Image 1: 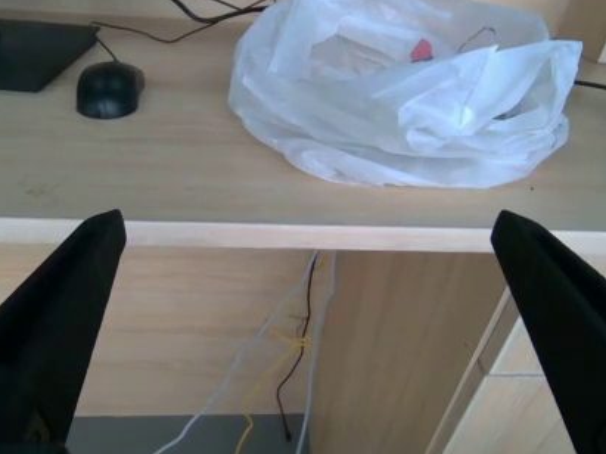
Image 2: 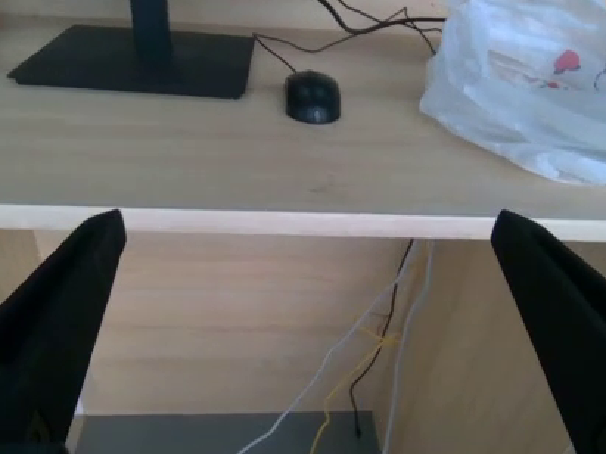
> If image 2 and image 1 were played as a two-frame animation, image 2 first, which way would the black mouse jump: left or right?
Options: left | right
left
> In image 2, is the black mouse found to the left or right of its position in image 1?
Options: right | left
right
